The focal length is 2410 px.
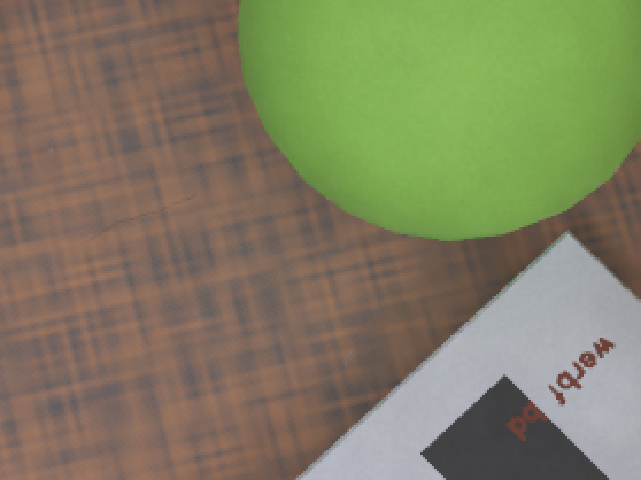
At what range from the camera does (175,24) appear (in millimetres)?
488

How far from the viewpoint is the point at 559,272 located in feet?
1.491

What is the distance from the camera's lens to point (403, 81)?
41.6cm

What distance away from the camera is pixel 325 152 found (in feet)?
1.417
